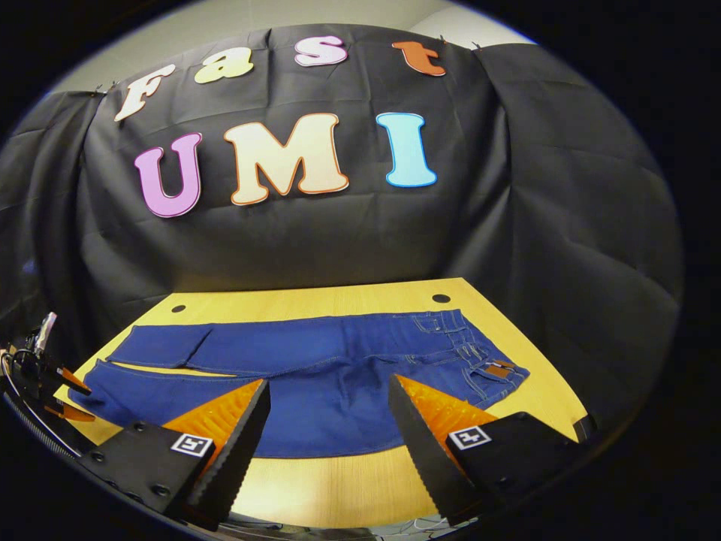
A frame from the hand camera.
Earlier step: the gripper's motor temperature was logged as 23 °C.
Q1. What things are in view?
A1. There are blue jeans on a wooden table, colourful letters on a black curtain, the near gripper's black and orange fingers, and another gripper at the left edge.

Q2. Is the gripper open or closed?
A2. The gripper is open.

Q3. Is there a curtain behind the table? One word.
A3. Yes

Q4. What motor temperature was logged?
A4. 23 °C

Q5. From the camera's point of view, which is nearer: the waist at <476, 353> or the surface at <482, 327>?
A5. The waist at <476, 353>.

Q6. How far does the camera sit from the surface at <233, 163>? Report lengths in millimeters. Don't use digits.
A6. Five hundred sixty-six millimetres.

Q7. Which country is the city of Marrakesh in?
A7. Marrakesh is in Morocco.

